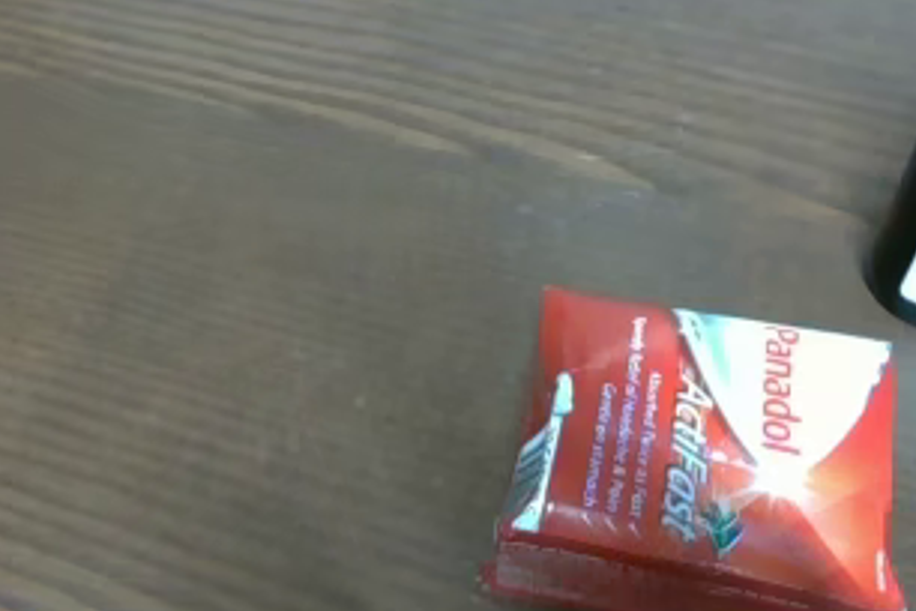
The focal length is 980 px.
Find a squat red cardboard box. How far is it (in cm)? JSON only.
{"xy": [692, 522], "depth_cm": 20.0}
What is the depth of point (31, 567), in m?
0.23
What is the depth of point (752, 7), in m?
0.38
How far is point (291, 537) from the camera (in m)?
0.23
